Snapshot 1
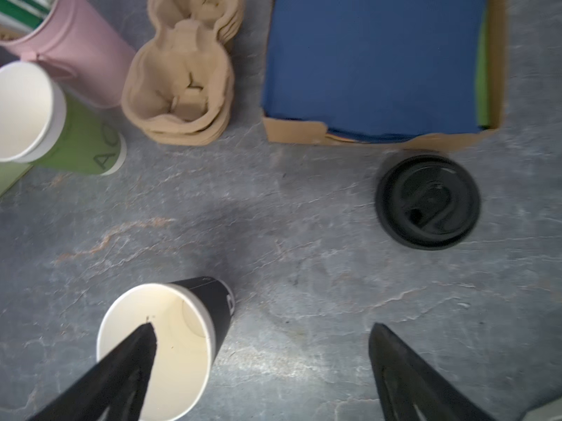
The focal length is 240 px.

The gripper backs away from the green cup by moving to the right.
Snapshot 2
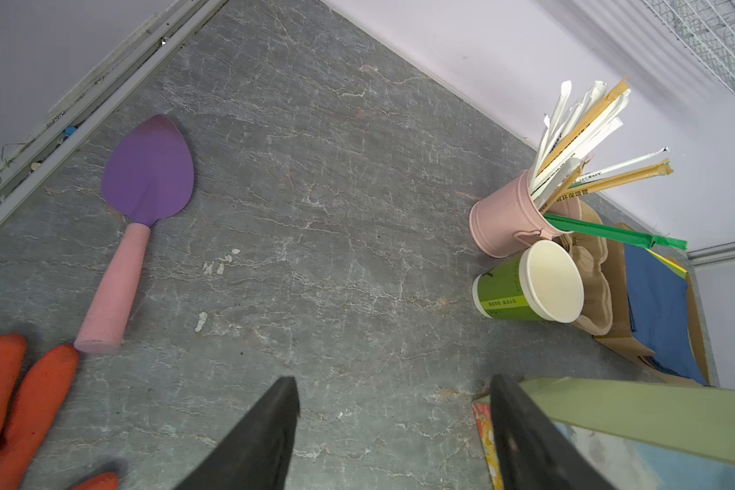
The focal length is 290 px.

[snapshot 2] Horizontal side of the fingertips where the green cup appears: right
